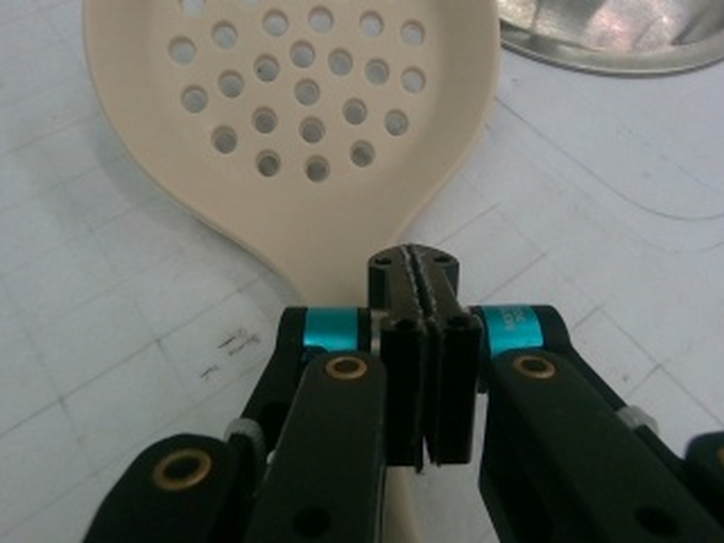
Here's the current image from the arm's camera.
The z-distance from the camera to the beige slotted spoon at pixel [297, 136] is 11.8 centimetres.
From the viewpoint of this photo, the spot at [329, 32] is 11.6 centimetres away.
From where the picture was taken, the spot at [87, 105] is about 15.1 centimetres away.
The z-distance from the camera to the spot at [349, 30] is 11.7 centimetres.
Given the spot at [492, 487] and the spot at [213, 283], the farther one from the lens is the spot at [213, 283].
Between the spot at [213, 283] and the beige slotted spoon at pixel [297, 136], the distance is 4.2 centimetres.
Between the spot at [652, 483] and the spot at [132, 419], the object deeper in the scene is the spot at [132, 419].
